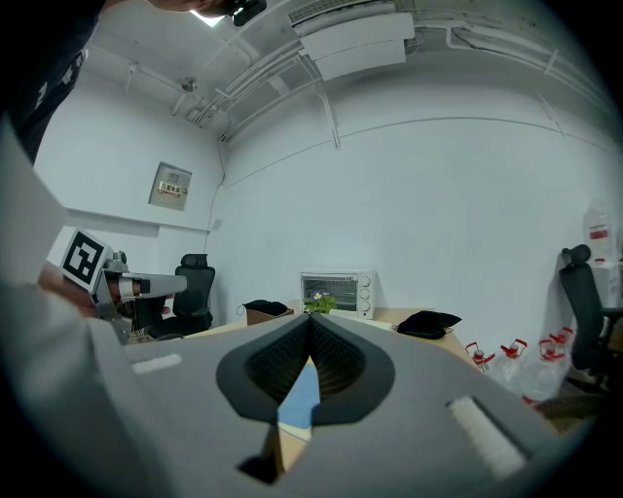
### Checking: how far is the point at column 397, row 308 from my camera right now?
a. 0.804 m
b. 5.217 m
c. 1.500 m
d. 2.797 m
a

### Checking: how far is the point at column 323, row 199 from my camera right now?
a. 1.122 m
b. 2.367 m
a

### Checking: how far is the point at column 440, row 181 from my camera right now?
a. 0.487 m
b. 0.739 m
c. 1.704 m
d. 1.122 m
b

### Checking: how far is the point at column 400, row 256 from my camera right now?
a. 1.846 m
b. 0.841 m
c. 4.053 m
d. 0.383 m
b

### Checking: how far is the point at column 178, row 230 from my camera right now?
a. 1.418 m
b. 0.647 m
a

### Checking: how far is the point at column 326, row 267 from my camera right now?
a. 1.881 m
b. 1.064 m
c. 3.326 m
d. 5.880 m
b

